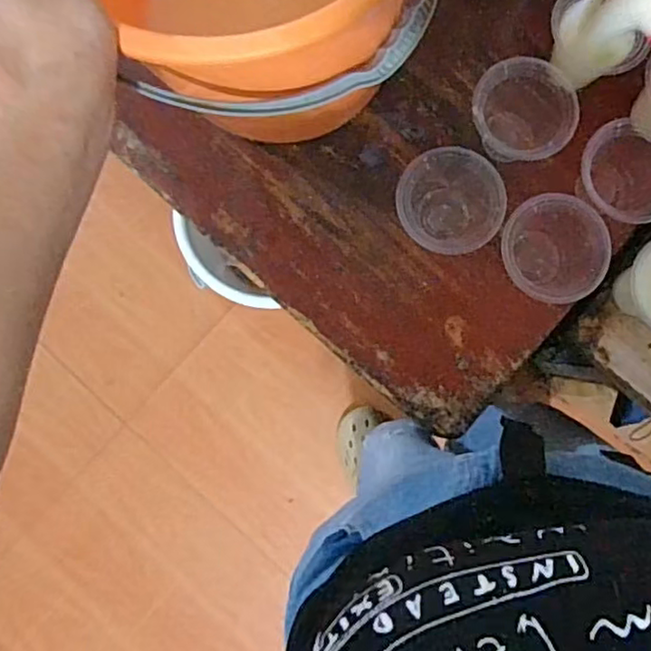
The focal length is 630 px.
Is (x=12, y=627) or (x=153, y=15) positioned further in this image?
(x=12, y=627)

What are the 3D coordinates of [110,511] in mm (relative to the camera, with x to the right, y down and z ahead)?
(-449, 384, 1495)

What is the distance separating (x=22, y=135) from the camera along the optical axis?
30.2 centimetres

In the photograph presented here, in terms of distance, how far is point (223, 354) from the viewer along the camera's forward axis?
143.8 centimetres

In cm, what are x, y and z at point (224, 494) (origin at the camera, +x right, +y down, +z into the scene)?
(-20.5, 35.1, 145.8)

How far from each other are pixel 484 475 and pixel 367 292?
238mm

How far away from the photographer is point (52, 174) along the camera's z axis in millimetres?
307

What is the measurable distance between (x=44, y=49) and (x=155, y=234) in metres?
1.147

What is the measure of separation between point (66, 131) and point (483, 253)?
0.411 meters

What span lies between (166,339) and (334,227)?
907 mm

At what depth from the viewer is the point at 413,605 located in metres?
0.253

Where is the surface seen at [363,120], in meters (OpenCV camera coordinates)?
(0.041, -0.215, 0.628)

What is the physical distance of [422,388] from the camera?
62.6 centimetres

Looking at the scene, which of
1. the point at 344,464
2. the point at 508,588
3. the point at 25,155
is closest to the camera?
the point at 508,588

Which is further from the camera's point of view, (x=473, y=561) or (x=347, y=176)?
(x=347, y=176)

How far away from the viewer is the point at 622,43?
20.39 inches

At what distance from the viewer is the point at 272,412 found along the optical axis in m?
1.420

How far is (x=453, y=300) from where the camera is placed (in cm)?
62.0

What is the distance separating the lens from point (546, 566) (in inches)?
10.04

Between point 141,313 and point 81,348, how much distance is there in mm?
144

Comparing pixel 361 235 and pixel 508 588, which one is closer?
pixel 508 588

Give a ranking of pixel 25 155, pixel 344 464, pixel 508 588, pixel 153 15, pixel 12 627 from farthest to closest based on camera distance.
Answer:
pixel 12 627, pixel 344 464, pixel 153 15, pixel 25 155, pixel 508 588

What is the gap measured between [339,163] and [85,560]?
3.971 feet
